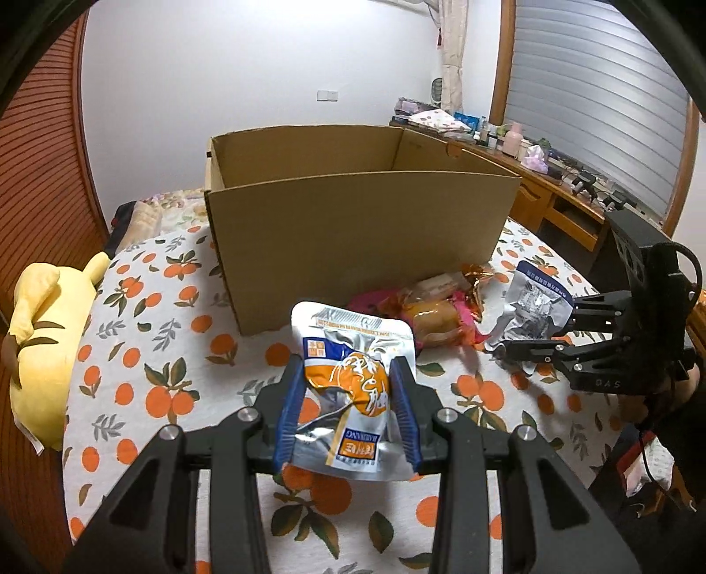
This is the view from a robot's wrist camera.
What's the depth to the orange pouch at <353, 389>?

11.0 centimeters

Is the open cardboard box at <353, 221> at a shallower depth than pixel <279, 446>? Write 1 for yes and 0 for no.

0

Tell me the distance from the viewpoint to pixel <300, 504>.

11.8 centimeters

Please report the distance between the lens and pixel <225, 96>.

137.1 centimeters

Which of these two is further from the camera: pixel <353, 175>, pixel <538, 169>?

Pixel <538, 169>

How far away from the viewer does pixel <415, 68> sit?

172.2 centimeters

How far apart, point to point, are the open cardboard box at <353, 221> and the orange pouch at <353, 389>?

11.3 centimeters

